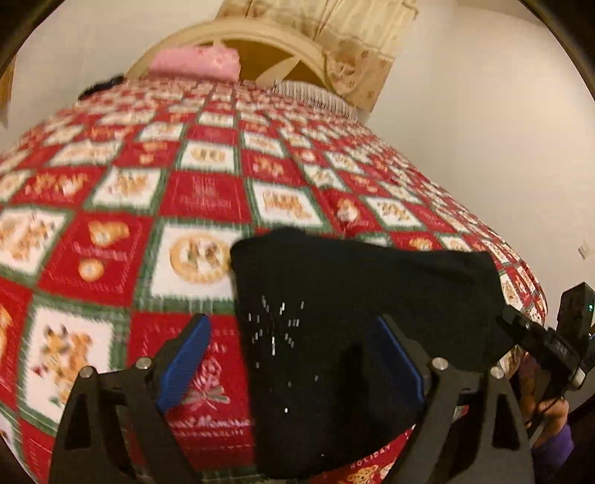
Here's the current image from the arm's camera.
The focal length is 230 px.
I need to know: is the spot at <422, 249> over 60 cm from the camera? no
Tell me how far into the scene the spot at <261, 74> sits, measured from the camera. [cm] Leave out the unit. 128.6
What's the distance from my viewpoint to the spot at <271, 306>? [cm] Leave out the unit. 13.5
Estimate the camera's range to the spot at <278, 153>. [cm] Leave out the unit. 37.1
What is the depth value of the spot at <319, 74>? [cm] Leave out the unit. 134.5
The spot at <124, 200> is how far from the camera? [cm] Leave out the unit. 17.9
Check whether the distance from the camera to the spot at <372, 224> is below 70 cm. yes
